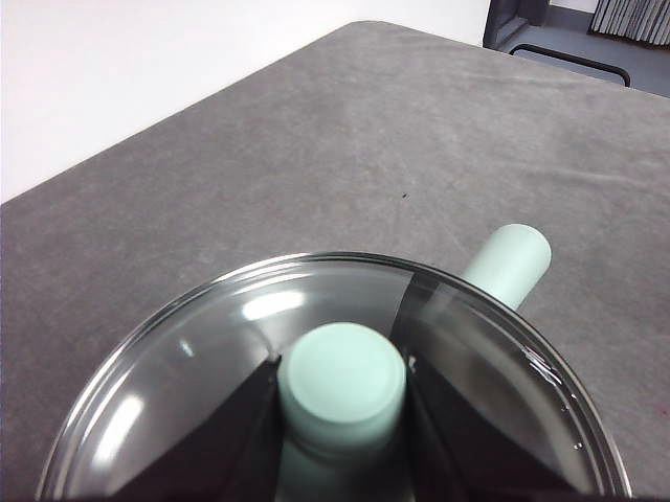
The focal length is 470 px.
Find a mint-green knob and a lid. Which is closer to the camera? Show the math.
Mint-green knob: at (342, 371), depth ~ 10.7 cm
Lid: at (190, 356), depth ~ 16.9 cm
Depths: 10.7 < 16.9
Answer: mint-green knob
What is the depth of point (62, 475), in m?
0.134
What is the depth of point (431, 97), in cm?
58.4
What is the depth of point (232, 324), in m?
0.178
